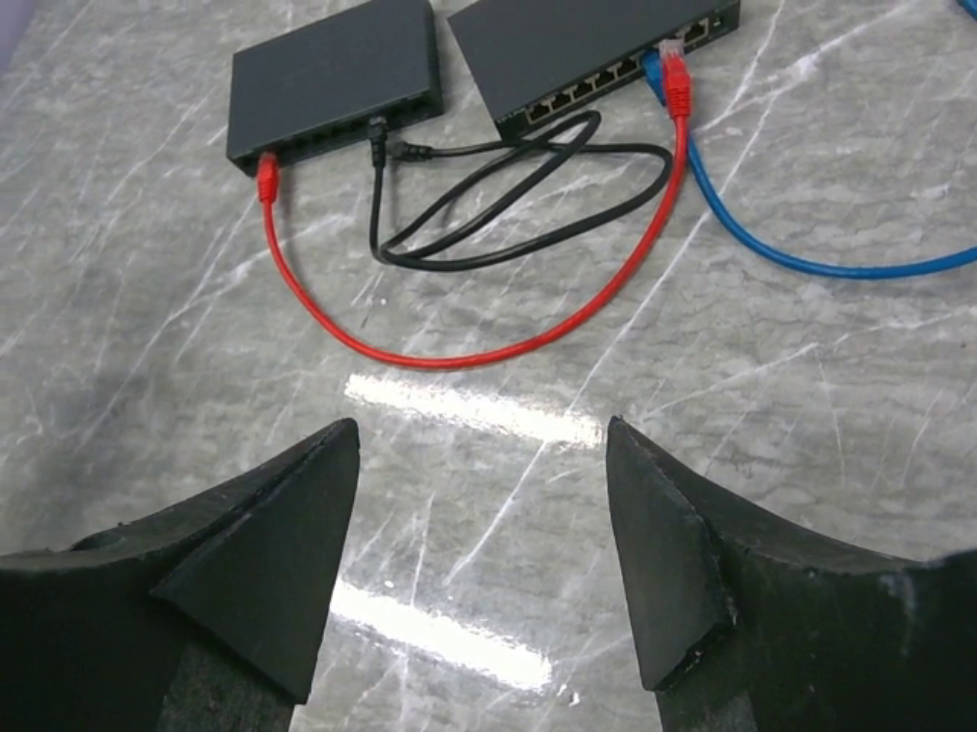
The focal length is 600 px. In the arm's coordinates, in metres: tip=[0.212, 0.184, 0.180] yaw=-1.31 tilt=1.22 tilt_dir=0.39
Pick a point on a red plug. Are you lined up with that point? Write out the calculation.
Red plug: pixel (269, 176)
Where the gripper would land if lowered vertically: (602, 501)
Offset right in the image ≈ -0.216 m
Offset up in the image ≈ 0.223 m
Image right, in the arm's axes = (cos(yaw), sin(yaw)) = (cos(-1.31), sin(-1.31)) = (0.258, -0.966)
Image up, in the arm's axes = (-sin(yaw), cos(yaw)) = (0.966, 0.258)
Move = offset right · image right + offset up · image up = -0.216 · (0.258, -0.966) + 0.223 · (0.966, 0.258) = (0.160, 0.266) m
Target = tip + move = (0.212, 0.184) + (0.160, 0.266) = (0.372, 0.450) m
Length of the move = √(0.160² + 0.266²) = 0.310 m
Lined up (within 0.02 m)? 0.310 ≥ 0.02, so no
